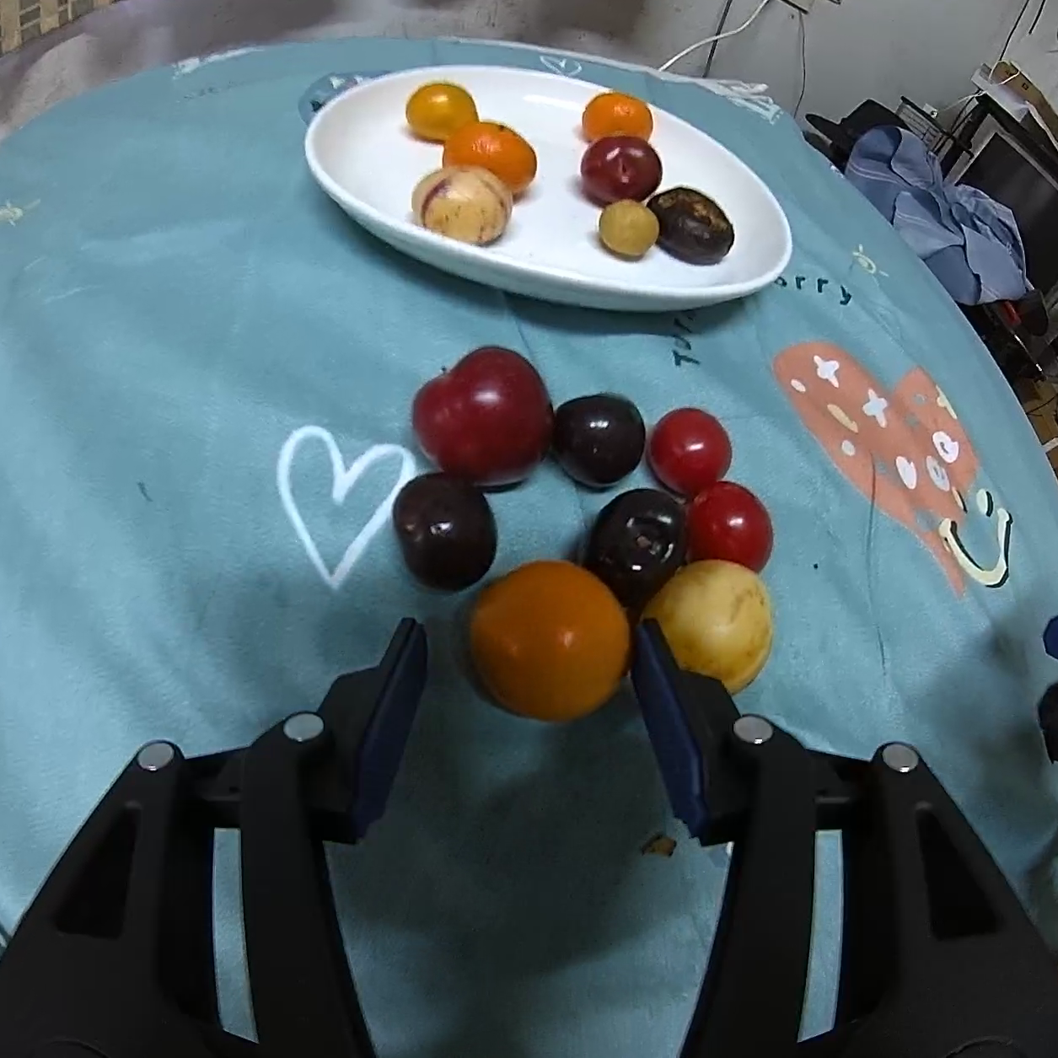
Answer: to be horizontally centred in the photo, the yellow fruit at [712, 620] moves left.
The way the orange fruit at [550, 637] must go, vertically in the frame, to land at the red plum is up.
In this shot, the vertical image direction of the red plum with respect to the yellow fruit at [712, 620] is up.
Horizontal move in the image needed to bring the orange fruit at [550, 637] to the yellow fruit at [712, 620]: right.
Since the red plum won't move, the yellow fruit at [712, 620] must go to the left in the image to meet it.
